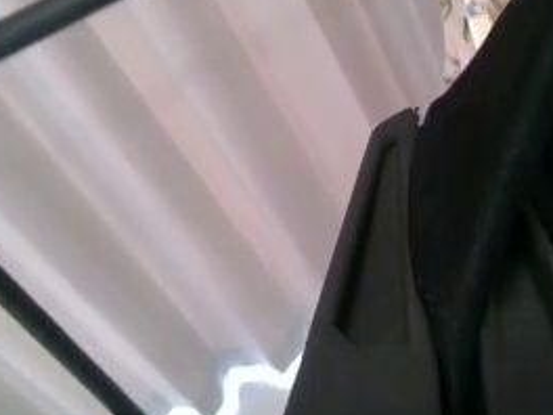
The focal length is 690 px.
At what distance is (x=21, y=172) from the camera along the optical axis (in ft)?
4.106

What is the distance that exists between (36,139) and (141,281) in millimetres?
378

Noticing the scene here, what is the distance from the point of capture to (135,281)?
1445 millimetres

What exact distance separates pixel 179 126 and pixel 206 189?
151 mm

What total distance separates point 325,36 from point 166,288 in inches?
24.67

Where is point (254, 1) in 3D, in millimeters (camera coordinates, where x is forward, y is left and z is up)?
(1156, 34, 354)

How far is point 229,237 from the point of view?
1.442 meters

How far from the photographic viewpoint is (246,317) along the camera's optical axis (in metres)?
1.576

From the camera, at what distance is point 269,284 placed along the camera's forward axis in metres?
1.539

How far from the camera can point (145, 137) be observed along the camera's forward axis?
1.264 meters

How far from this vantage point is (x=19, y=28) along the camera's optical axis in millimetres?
498

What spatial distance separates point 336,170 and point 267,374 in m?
0.541

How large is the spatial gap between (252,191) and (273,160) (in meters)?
0.081

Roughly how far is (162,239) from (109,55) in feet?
1.324

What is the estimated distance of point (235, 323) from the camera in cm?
158.1

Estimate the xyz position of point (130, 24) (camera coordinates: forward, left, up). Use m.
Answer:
(1.138, 0.234, 0.303)

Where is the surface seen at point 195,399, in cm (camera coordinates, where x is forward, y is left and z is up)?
(165.8, 17.6, -44.2)

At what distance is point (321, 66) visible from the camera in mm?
1258
